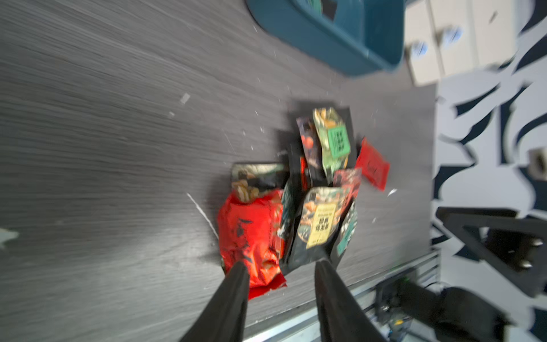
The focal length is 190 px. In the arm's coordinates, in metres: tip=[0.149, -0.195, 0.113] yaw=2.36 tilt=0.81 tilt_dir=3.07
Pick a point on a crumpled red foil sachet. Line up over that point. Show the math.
Crumpled red foil sachet: at (251, 231)
Where the gripper would land: (215, 233)
Error right in the picture ~ 0.019 m
Error up in the picture ~ 0.003 m
Picture right, in the arm's axes = (cos(yaw), sin(yaw)) = (cos(2.36), sin(2.36)) = (-0.710, 0.704)
Picture up, in the arm's axes = (-sin(yaw), cos(yaw)) = (-0.704, -0.710)
Move = error right * picture right + error up * picture up = 0.019 * (-0.710, 0.704) + 0.003 * (-0.704, -0.710) = (-0.016, 0.011) m
Goal = tip + move = (0.149, -0.195) + (-0.016, 0.011) = (0.133, -0.184) m
Length of the move = sqrt((-0.016)**2 + 0.011**2) = 0.019 m
Lined up to begin with (within 0.02 m)? 0.019 < 0.02, so yes
